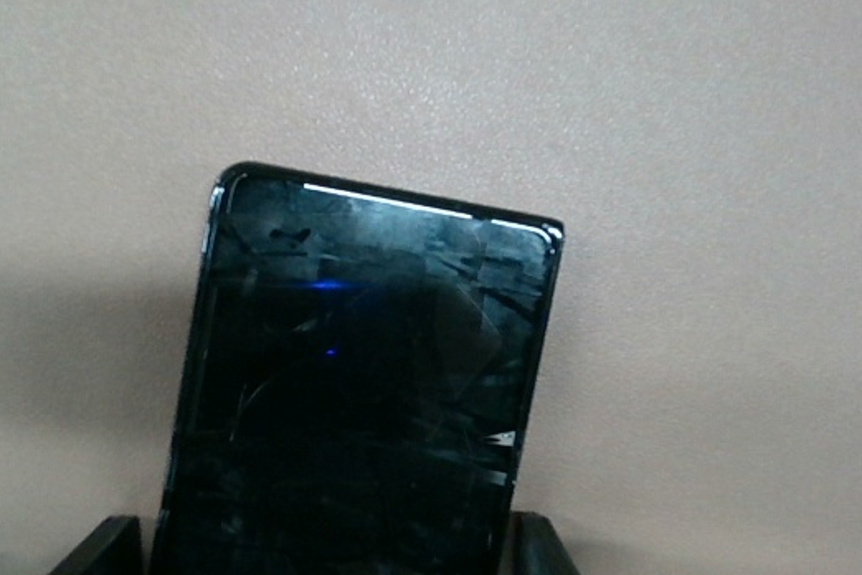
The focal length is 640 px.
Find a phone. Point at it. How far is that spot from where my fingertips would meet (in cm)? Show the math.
Where the fingertips would meet: at (328, 531), depth ~ 16.4 cm
Phone: at (369, 324), depth ~ 12.7 cm
Forward = object depth - fingertip depth = 12.7 - 16.4 = -3.7 cm
Right of the fingertips ~ 1.0 cm
Down from the fingertips ~ -5.5 cm
Total distance = sqrt(forward**2 + right**2 + down**2) = sqrt((-3.7)**2 + 1.0**2 + (-5.5)**2) = 6.7 cm
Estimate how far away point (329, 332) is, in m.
0.127
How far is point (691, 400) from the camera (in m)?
0.143
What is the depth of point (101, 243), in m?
0.135
